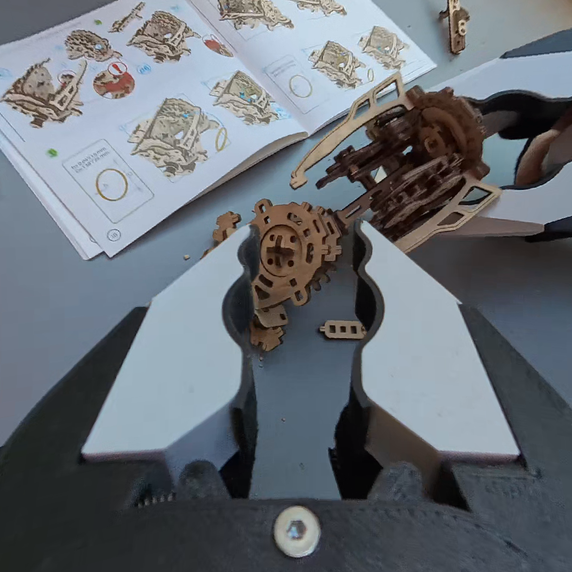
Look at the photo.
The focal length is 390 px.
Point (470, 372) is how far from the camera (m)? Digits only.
0.076
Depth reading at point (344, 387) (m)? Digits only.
0.206
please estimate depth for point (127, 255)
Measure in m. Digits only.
0.205
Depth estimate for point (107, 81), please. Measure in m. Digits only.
0.224
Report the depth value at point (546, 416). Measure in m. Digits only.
0.067
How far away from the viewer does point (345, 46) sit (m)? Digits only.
0.289
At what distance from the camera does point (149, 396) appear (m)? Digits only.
0.076
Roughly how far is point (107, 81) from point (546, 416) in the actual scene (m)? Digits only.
0.258
